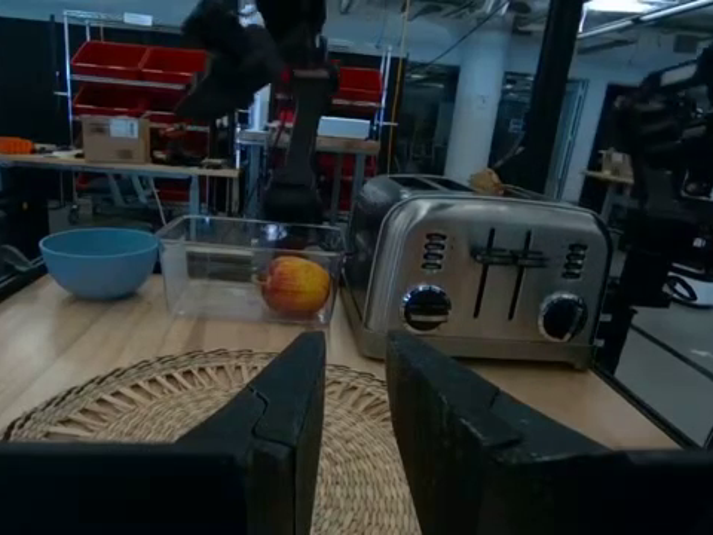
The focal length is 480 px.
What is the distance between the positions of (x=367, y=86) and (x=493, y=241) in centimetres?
444.5

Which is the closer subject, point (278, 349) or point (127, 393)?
point (127, 393)

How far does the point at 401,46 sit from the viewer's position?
4.939 metres

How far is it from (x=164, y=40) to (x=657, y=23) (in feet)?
15.849

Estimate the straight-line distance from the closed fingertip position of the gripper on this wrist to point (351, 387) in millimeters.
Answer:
379

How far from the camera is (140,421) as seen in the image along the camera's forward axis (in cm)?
38.3

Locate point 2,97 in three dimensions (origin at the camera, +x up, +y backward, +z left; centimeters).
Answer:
(147.9, -392.4, 307.5)

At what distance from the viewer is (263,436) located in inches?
2.36

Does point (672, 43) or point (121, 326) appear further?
point (672, 43)

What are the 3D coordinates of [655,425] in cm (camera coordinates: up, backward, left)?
(-15.4, -48.5, -28.9)

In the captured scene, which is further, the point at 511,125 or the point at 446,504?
the point at 511,125

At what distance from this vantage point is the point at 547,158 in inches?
29.21

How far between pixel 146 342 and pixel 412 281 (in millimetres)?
300

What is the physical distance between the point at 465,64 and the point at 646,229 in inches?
190.18

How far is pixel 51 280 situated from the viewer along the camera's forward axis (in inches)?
25.96

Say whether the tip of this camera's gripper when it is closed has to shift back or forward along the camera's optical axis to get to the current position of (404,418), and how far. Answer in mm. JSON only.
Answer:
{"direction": "back", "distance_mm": 18}

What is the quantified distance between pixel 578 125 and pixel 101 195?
4.752 metres

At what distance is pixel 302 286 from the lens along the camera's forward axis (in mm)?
601

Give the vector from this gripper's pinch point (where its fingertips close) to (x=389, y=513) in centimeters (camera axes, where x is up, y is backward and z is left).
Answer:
(-14.5, -21.2, -2.0)

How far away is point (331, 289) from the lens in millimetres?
636

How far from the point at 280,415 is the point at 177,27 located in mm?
5080

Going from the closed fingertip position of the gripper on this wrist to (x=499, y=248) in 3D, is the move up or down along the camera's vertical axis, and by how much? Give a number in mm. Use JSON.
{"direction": "up", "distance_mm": 39}

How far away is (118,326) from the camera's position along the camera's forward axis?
0.545 metres

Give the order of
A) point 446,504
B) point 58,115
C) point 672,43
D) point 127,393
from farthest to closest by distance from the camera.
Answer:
1. point 672,43
2. point 58,115
3. point 127,393
4. point 446,504

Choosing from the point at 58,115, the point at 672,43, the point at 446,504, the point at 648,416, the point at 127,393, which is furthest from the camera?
the point at 672,43

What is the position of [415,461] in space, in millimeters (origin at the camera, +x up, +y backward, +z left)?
(-35, -87, -10)

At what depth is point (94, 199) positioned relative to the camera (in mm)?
3913
